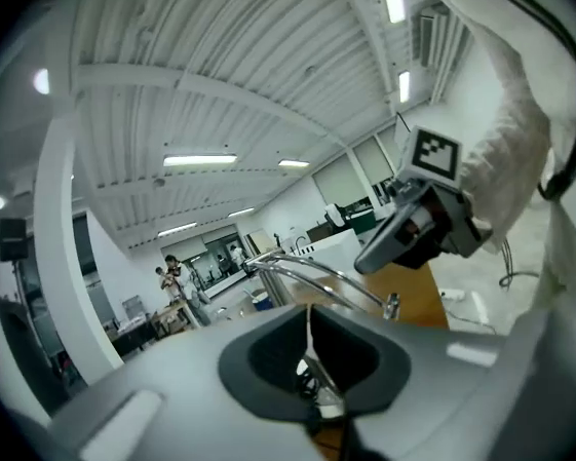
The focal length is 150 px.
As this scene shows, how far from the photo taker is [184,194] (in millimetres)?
3214

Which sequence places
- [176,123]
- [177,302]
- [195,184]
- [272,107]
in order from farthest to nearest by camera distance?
[195,184] → [177,302] → [272,107] → [176,123]

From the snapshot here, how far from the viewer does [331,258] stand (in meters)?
2.110

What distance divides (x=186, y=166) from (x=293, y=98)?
7.128ft

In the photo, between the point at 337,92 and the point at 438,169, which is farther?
the point at 337,92

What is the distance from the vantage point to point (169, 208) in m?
3.420

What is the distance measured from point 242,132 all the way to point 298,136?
4.391 feet

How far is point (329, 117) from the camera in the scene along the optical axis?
2.810 m

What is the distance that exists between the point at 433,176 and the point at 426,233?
2.67 inches

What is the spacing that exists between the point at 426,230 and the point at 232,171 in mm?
3818

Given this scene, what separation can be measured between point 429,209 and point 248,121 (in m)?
2.788

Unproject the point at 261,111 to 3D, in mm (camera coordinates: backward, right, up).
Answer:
(-2049, -453, 1848)

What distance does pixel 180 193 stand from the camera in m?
3.091

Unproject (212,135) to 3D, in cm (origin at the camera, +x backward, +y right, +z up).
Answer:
(-208.4, -121.2, 147.4)

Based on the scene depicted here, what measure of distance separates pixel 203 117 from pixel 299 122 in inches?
64.46

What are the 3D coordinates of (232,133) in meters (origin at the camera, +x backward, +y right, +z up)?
(-2.283, -0.953, 1.599)

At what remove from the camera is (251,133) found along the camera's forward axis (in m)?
2.486

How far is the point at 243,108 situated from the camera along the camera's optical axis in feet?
6.078

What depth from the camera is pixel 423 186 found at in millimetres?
127

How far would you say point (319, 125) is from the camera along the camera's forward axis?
2.948 m

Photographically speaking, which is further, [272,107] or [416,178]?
[272,107]

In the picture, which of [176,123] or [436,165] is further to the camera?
[176,123]

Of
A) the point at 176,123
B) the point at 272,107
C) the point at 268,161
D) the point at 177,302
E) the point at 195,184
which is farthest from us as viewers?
the point at 268,161
